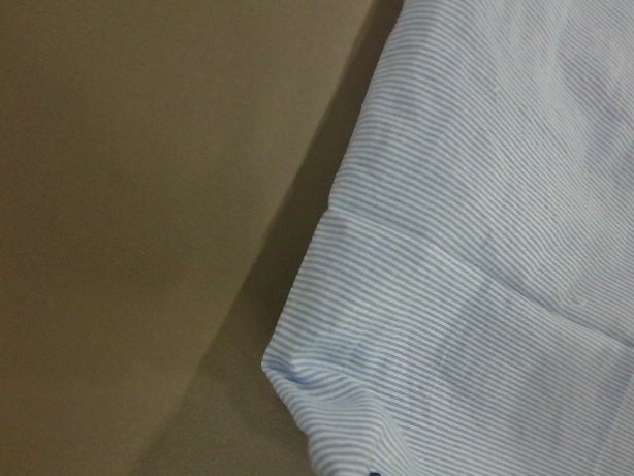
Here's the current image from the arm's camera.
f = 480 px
Please verify whether the lens is less than 0.1m from the spot at <317, 441>. Answer yes or no. no
Estimate the camera's range to the spot at <85, 222>. (in m) No need to be exact. 0.16m
Tell me the distance between the spot at <510, 387> and the spot at <259, 397>. (in m) No need to be exact. 0.12m
please estimate depth for the spot at <450, 439>
(in m) No need to be exact. 0.22m
The spot at <580, 345>: less than 0.1m from camera? Answer yes or no. no
Depth reading at the spot at <259, 397> (m)? No need to be exact. 0.19m
How much distance lies between the spot at <317, 441> and the spot at <450, 439>, point to point (m)? No need to be exact. 0.10m
For this image, determine the depth of the spot at <510, 387>. (in m) No need to be exact. 0.23m
